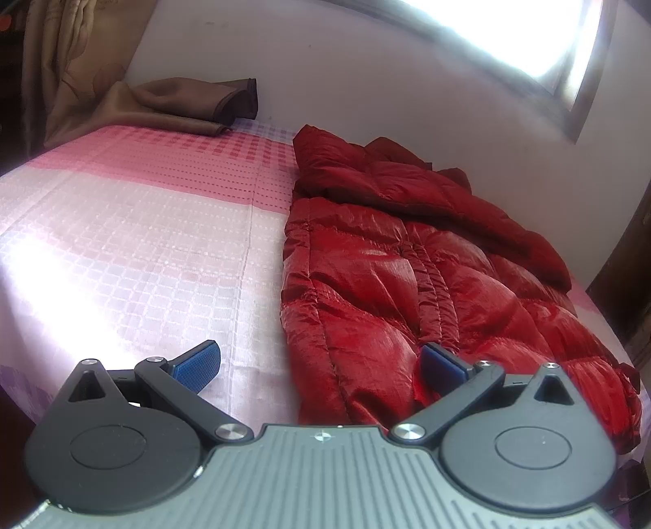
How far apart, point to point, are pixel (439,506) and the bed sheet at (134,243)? 252 mm
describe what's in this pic A two-fingered gripper with blue pads faces a shiny red quilted puffer garment lying on a pink and white checked bed cover, with brown fabric at the upper left and a bright window above.
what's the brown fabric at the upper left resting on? the pink and white checked cover
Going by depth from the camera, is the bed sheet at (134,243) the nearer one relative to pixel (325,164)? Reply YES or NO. YES
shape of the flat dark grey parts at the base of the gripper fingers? rounded, roughly circular
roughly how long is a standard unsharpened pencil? about 19 cm
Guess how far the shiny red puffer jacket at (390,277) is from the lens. 215 mm
